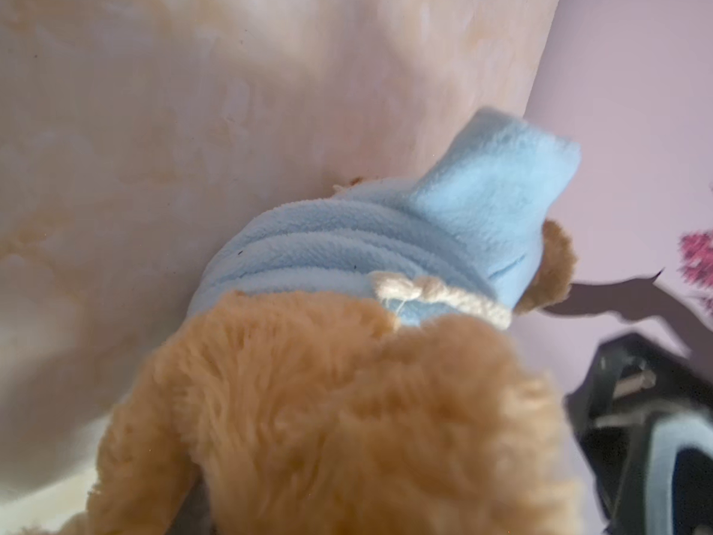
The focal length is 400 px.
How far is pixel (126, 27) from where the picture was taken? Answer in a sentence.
The distance from the camera to pixel (126, 27) is 105 millimetres.
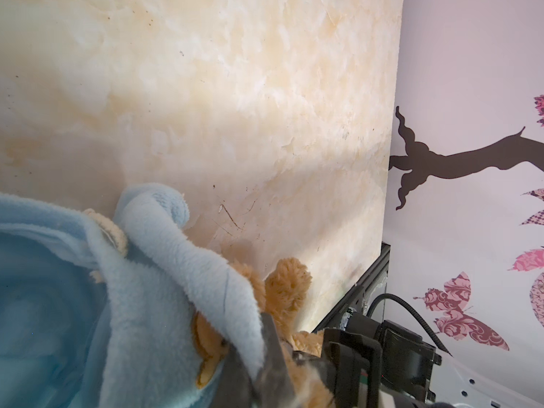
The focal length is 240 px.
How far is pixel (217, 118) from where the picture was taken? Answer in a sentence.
The distance from the camera to pixel (217, 118) is 201 millimetres.
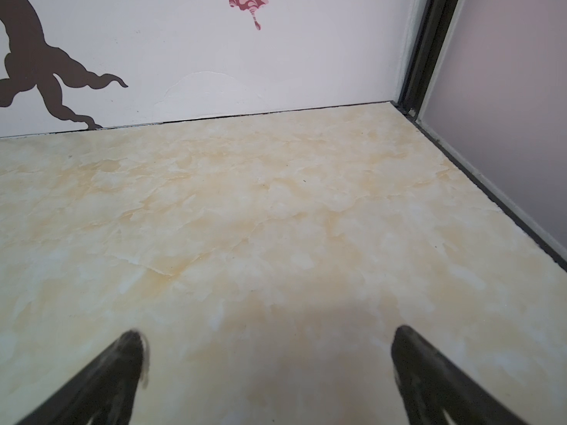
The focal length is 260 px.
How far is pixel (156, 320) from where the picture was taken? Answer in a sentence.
The distance from the camera to pixel (156, 320) is 195 millimetres.
